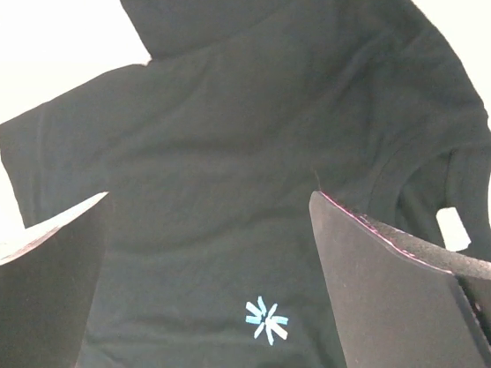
Operator: how far are the fingertips from the white neck label at column 453, row 229 in cm?
Robot: 24.8 centimetres, roughly.
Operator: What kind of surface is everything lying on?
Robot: A plain white surface
Operator: Along the approach vector, what's the offset from the TCP to the shirt at column 264, row 139 in cm?
Robot: 16.0 centimetres ahead.
Operator: left or right to line up w/ the starburst at column 266, row 321?
Robot: I'd say right.
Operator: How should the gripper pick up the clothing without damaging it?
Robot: Pinch a fold gently and lift slowly
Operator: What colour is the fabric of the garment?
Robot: Black or very dark grey
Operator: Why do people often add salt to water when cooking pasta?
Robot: To give the pasta flavour
